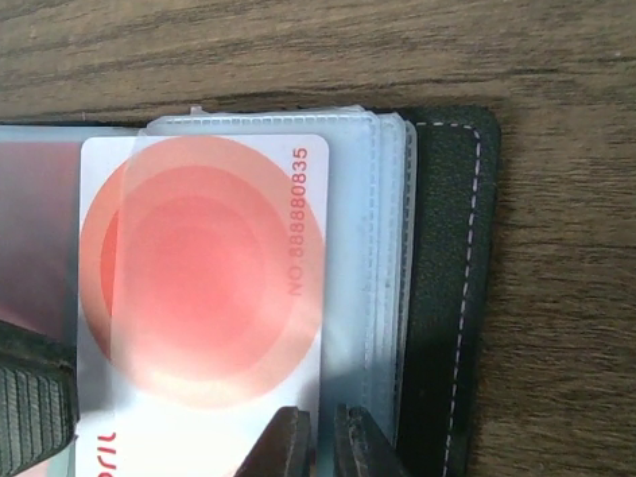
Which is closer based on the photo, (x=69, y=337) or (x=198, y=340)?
(x=198, y=340)

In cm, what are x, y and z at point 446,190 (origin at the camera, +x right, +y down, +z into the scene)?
(2.2, -0.8, 9.0)

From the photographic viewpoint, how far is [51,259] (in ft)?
0.42

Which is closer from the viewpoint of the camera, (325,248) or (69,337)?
(325,248)

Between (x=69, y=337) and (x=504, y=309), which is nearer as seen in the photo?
(x=504, y=309)

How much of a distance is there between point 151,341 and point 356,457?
52mm

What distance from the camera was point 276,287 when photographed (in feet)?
0.31

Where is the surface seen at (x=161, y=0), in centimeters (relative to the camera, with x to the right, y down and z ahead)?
(-4.0, -6.1, 13.4)

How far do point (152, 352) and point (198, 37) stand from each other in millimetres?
75

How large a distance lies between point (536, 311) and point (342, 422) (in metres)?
0.04

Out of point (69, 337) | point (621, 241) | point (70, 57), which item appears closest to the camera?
point (621, 241)

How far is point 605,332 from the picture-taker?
8.5cm

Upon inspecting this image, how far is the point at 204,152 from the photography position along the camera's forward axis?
10.2cm

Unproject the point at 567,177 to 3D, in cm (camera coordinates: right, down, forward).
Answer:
(4.2, -1.0, 8.9)

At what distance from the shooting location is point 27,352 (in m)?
0.11

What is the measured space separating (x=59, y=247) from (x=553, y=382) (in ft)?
0.37

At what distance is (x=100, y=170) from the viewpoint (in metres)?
0.11

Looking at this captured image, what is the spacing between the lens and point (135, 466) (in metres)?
0.11

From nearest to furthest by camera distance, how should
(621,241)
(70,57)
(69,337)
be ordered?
(621,241), (69,337), (70,57)

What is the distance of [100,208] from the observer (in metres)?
0.11

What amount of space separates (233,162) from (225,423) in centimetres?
5.0

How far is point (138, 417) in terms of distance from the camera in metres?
0.11

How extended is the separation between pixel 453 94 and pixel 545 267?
0.04 metres
